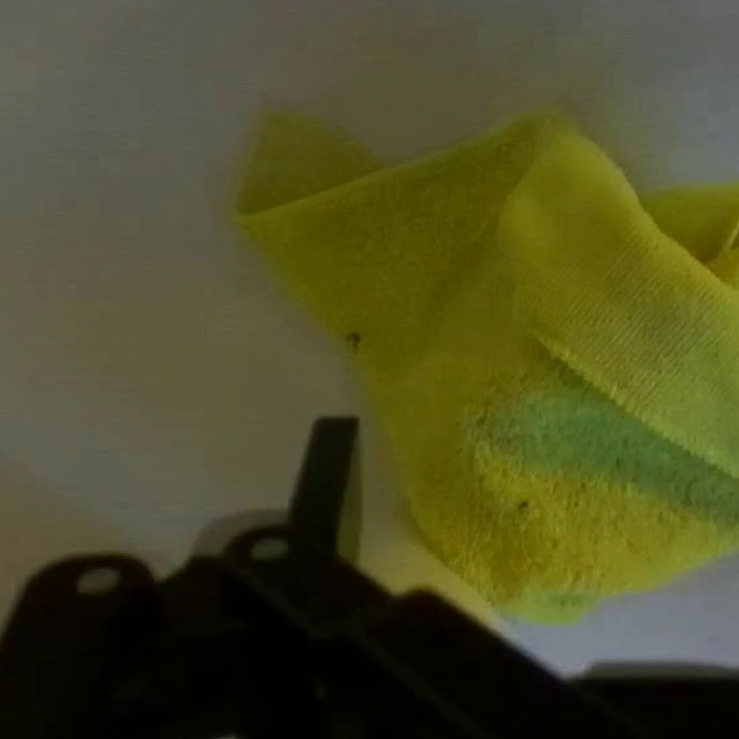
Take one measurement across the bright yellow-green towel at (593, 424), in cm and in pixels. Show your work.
Actual size ≈ 16.6 cm
Edge pixels: (499, 131), (646, 587)
Size in pixels = √((646 − 499)² + (587 − 131)²) = 479 px
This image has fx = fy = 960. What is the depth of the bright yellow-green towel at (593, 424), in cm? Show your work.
Distance from the camera = focal length × actual size ÷ size in pixels = 960 × 16.6 ÷ 479 = 33.3 cm
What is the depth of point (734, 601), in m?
0.378
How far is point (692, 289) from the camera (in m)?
0.289
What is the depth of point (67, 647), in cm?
9.6
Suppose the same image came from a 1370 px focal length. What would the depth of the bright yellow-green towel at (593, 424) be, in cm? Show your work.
Distance from the camera = focal length × actual size ÷ size in pixels = 1370 × 16.6 ÷ 479 = 47.5 cm
